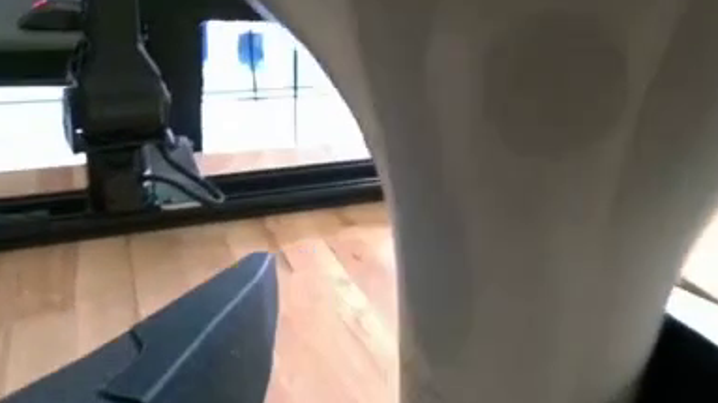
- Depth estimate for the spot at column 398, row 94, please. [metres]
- Along the camera's viewing axis, the spot at column 398, row 94 is 0.060 metres out.
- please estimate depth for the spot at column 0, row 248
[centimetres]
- Looking through the camera, the spot at column 0, row 248 is about 53.2 centimetres away.
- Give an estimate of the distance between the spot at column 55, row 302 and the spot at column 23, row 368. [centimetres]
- Taking depth into account, the spot at column 55, row 302 and the spot at column 23, row 368 are 7.3 centimetres apart.
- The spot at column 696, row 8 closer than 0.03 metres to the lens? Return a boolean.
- False
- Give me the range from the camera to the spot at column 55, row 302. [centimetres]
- Looking through the camera, the spot at column 55, row 302 is about 47.4 centimetres away.
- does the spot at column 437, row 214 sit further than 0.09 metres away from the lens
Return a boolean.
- False
